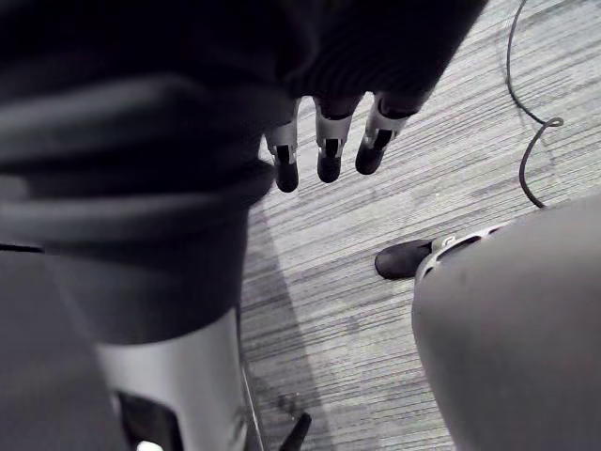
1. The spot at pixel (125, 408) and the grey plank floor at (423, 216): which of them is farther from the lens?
the grey plank floor at (423, 216)
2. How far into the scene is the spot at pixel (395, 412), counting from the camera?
approx. 567 millimetres
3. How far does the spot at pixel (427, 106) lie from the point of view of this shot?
approx. 617 millimetres
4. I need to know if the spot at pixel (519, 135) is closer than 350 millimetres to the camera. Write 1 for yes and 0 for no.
0
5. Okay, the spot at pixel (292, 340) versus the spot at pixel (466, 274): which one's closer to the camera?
the spot at pixel (466, 274)
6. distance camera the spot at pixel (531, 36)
approx. 562 millimetres
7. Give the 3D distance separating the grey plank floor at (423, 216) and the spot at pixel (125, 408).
approx. 618 millimetres
